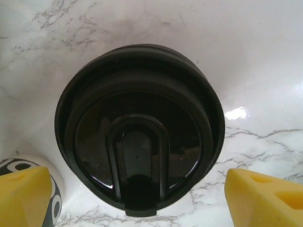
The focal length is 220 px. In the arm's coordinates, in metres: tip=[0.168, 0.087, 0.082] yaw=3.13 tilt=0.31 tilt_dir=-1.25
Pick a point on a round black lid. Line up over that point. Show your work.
Round black lid: pixel (138, 125)
Where the gripper would land: (140, 163)
Gap right in the image ~ -0.001 m
Gap up in the image ~ 0.019 m
Image right, in the arm's axes = (cos(yaw), sin(yaw)) = (cos(3.13), sin(3.13)) = (-1.000, 0.012)
Image up, in the arm's axes = (-sin(yaw), cos(yaw)) = (-0.012, -1.000)
Move = gap right * image right + gap up * image up = -0.001 * (-1.000, 0.012) + 0.019 * (-0.012, -1.000) = (0.001, -0.019) m
New position = tip + move = (0.168, 0.087) + (0.001, -0.019) = (0.169, 0.068) m
Length of the move = sqrt(0.001**2 + (-0.019)**2) = 0.019 m
Already lined up (within 0.02 m)? 0.019 < 0.02, so yes
